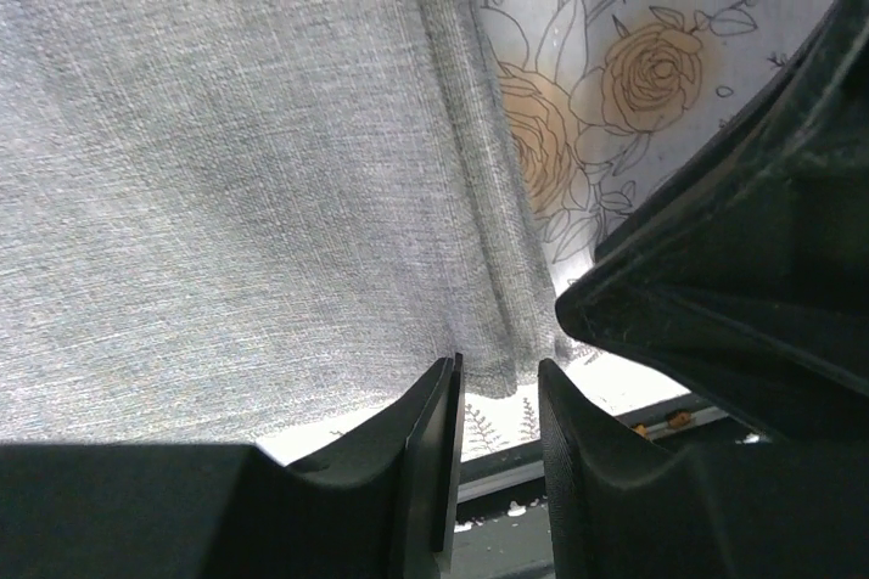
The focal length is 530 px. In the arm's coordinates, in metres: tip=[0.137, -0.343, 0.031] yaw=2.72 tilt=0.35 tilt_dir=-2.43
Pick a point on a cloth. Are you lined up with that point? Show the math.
Cloth: at (261, 240)
Going straight down, the gripper lands at: (490, 332)
Gap right in the picture: about -0.062 m
Gap up in the picture: about 0.033 m
Picture right, in the arm's axes = (cos(yaw), sin(yaw)) = (cos(2.72), sin(2.72)) = (-0.912, 0.409)
Picture up, in the arm's axes = (-sin(yaw), cos(yaw)) = (-0.409, -0.912)
Move = gap right * picture right + gap up * picture up = -0.062 * (-0.912, 0.409) + 0.033 * (-0.409, -0.912) = (0.043, -0.055) m
Goal = tip + move = (0.137, -0.343) + (0.043, -0.055) = (0.180, -0.398) m
Length of the move = sqrt(0.043^2 + (-0.055)^2) = 0.070 m
Lined up (within 0.02 m)? 0.070 >= 0.02, so no
